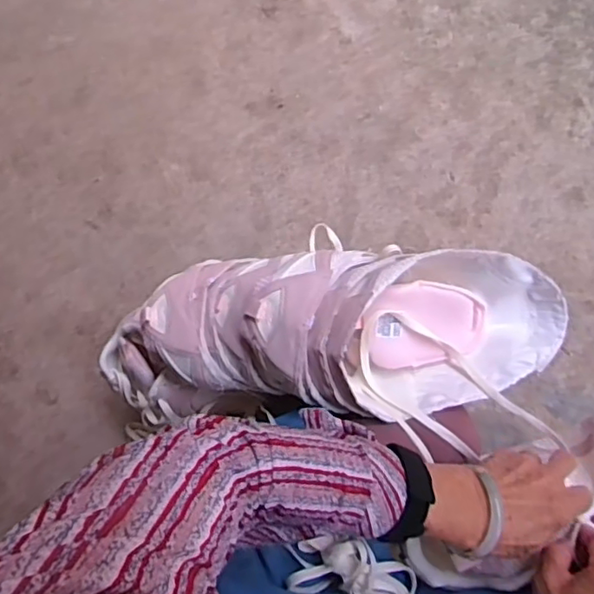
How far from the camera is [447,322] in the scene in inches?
22.02

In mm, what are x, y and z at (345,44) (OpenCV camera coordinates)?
(88, -455, 1078)

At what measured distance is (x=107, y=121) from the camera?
1.03 meters

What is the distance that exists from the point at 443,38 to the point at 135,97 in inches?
22.26

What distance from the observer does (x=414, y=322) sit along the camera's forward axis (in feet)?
1.81

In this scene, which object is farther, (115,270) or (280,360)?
(115,270)

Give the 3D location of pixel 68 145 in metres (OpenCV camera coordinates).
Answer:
(-0.388, -0.258, 1.018)

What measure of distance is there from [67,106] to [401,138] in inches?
22.92

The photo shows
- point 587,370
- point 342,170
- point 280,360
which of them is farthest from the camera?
point 342,170

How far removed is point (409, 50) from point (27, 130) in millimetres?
687

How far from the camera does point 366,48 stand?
1075 mm

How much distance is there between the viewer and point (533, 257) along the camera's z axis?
3.193ft

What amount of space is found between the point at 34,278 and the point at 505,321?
731 mm

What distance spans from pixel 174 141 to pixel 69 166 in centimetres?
18.1

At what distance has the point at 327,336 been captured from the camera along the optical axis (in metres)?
0.52

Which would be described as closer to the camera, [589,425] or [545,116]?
[589,425]

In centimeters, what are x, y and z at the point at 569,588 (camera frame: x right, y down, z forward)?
(20.4, 21.8, 44.9)

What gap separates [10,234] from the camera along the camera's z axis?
3.215ft

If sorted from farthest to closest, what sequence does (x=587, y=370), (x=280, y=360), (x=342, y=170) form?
(x=342, y=170)
(x=587, y=370)
(x=280, y=360)

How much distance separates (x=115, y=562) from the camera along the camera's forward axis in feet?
0.72

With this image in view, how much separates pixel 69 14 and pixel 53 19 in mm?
31

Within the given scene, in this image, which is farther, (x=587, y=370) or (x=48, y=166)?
(x=48, y=166)

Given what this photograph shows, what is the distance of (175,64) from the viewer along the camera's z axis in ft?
3.47
